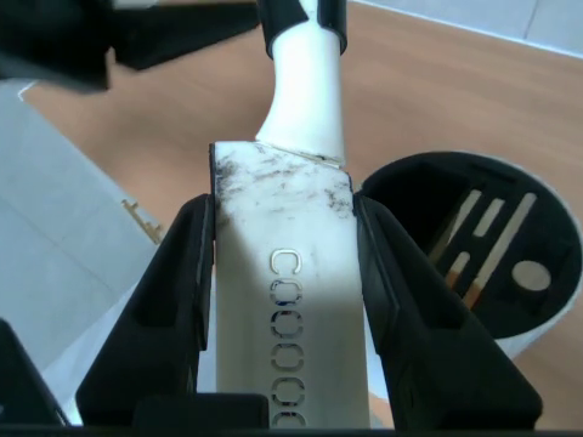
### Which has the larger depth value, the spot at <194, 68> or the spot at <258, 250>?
The spot at <194, 68>

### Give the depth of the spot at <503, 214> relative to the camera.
11 in

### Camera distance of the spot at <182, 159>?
26 in

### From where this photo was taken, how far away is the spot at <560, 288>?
10 in

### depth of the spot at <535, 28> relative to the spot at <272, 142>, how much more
20 in

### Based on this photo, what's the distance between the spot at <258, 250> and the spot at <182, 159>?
22 in

